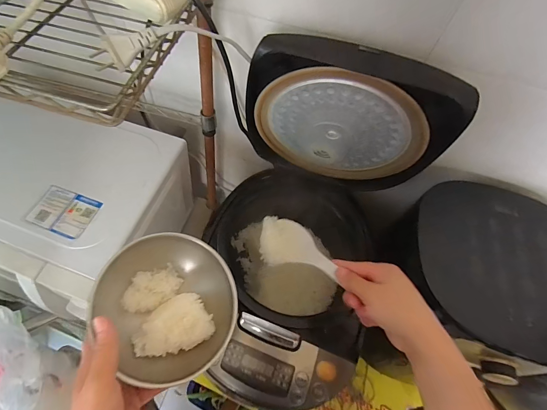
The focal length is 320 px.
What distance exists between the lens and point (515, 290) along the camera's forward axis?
430 millimetres

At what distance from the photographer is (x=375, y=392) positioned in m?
0.618

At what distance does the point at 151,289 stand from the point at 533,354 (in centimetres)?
43.6

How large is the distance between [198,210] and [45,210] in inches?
14.30

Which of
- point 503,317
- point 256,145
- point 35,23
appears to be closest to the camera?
point 35,23

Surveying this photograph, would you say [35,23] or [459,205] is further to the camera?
[459,205]

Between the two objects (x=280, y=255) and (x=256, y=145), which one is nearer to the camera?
(x=280, y=255)

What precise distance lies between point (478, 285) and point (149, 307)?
1.287 feet

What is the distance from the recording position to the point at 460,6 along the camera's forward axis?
0.349 metres

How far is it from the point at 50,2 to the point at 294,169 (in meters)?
0.424

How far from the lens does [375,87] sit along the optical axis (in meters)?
0.370

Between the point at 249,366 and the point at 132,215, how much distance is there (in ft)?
0.856

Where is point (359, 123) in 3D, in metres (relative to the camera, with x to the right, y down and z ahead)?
(0.112, -0.112, 0.432)

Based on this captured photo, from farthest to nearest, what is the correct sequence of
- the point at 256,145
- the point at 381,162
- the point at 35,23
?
1. the point at 256,145
2. the point at 381,162
3. the point at 35,23

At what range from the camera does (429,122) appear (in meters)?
0.391

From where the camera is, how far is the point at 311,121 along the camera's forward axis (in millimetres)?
456

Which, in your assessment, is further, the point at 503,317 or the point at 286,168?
the point at 286,168

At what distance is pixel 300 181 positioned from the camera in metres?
0.591

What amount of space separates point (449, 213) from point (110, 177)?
1.627 ft

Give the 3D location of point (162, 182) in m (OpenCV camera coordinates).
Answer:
(-0.183, -0.038, 0.495)

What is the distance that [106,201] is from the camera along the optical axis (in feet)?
1.503

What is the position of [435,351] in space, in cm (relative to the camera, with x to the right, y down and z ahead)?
(14.8, 13.4, 33.0)

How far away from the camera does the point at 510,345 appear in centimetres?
41.3
